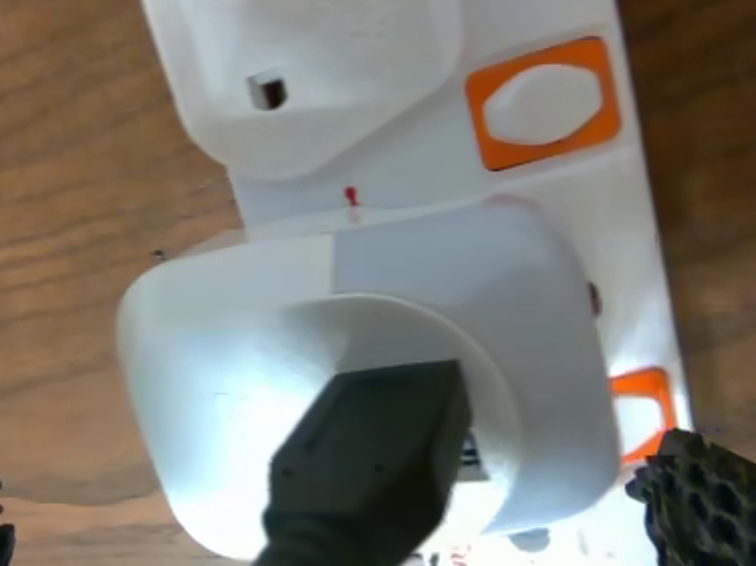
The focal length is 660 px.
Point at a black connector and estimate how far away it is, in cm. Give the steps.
Position in the image: (367, 458)
Opposite edges: (272, 478), (437, 522)
Apparent size = √((437 - 272)² + (522 - 478)²) = 171 px
True size ≈ 1.5 cm
Distance from the camera = focal length × true size / apparent size = 660 × 1.5 / 171 = 5.8 cm
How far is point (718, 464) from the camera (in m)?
0.080
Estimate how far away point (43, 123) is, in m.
0.154
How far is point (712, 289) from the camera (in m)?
0.119
